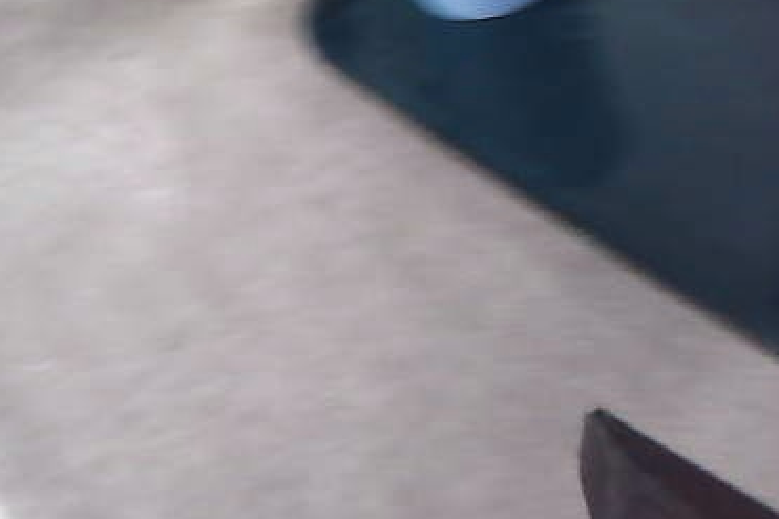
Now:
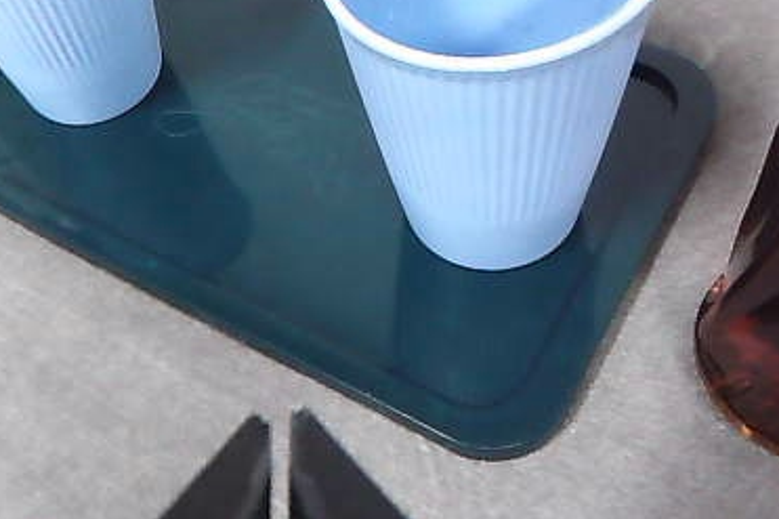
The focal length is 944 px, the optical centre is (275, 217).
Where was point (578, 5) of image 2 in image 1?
out of view
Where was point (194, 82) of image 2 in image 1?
out of view
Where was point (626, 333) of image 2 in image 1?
out of view
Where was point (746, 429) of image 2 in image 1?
out of view
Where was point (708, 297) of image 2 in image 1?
out of view
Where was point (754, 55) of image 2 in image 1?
out of view
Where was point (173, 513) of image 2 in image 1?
on the gripper
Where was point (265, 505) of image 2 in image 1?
on the gripper
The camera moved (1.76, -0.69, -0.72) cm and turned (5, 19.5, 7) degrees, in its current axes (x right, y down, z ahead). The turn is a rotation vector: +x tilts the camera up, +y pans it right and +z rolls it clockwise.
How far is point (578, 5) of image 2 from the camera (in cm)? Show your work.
Match in image 1: out of view, so can't triangulate
Estimated depth ~ 26.9 cm
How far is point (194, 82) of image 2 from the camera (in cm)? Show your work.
Match in image 1: out of view, so can't triangulate
Estimated depth ~ 37.2 cm
